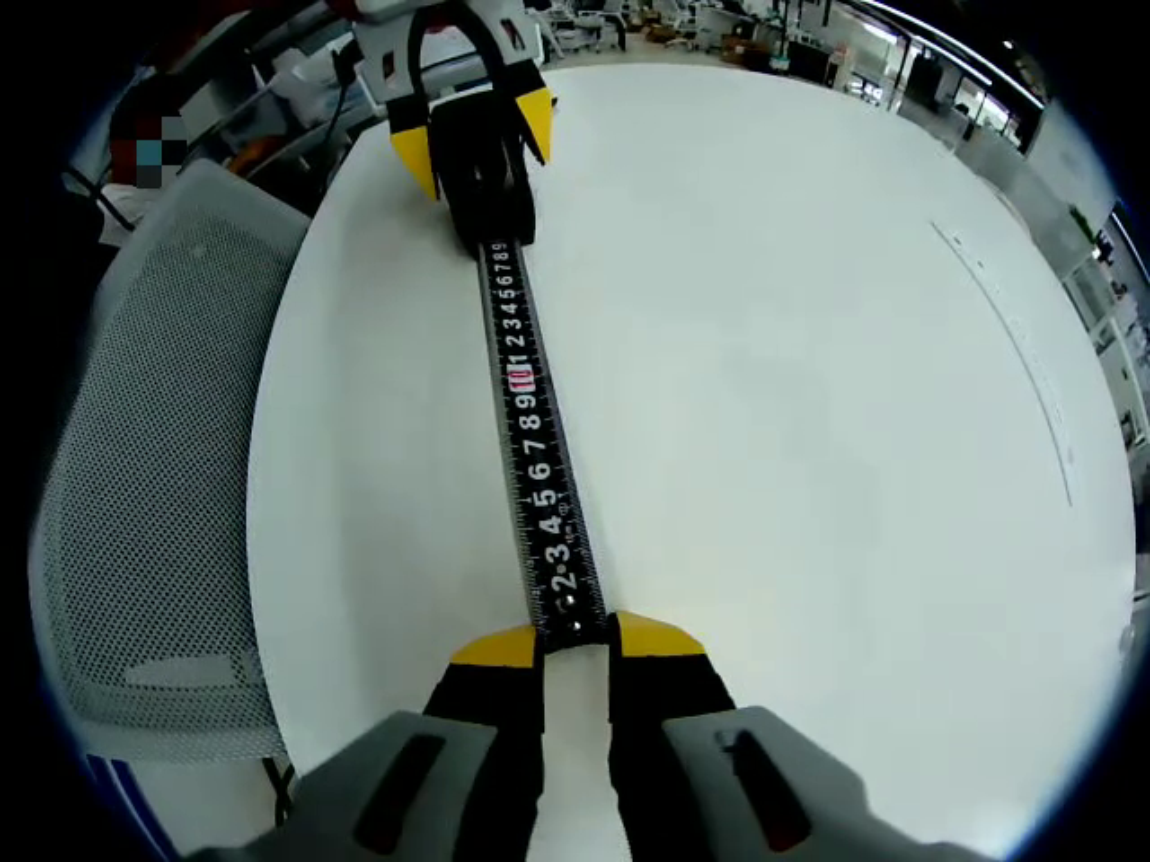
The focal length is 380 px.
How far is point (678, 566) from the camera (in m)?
0.131
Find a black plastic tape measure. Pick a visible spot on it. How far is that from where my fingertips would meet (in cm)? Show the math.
Where the fingertips would meet: at (592, 618), depth: about 12.5 cm
Black plastic tape measure: at (565, 597), depth: about 11.7 cm
Forward = object depth - fingertip depth = 11.7 - 12.5 = -0.8 cm
Right of the fingertips: about -0.9 cm
Down from the fingertips: about -1.2 cm
Straight-line distance = sqrt(forward^2 + right^2 + down^2) = sqrt((-0.8)^2 + (-0.9)^2 + (-1.2)^2) = 1.7 cm
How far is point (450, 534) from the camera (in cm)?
14.1
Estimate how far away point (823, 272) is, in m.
0.174
